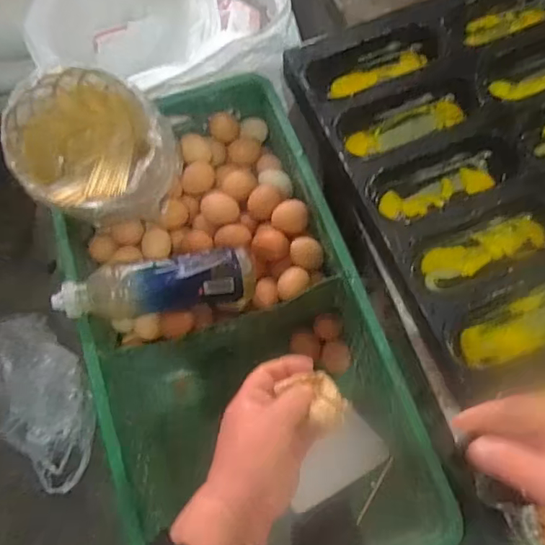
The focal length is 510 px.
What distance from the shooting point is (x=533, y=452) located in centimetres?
29.9

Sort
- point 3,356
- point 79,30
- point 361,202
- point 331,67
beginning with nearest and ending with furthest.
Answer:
point 361,202
point 331,67
point 79,30
point 3,356

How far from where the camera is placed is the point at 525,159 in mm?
601

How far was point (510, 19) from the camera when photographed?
71.4 centimetres

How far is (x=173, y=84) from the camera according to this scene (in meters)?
0.718

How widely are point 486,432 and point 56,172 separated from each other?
60.1 centimetres

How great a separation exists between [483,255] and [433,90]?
9.18 inches

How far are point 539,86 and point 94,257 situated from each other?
63.6 centimetres

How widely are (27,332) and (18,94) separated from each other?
2.566ft

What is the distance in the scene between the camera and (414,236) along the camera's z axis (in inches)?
22.44

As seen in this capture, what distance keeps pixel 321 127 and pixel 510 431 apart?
0.442 metres

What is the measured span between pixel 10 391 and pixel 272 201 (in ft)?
2.939

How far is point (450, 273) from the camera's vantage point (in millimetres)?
585

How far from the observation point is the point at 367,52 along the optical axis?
2.287 feet

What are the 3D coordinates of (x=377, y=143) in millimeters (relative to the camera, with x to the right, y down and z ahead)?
(136, -165, 670)

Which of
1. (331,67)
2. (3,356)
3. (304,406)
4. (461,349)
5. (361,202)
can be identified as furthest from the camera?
(3,356)

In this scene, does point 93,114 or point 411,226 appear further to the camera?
point 93,114

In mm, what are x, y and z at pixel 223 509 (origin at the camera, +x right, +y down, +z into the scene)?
(-32, 155, 323)

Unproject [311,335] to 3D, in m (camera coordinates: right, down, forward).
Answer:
(0.056, 0.090, 0.717)

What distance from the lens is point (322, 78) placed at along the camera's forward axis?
2.264ft

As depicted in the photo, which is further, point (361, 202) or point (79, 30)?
point (79, 30)

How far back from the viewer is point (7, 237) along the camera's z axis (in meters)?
1.622

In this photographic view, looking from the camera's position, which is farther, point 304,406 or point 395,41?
point 395,41
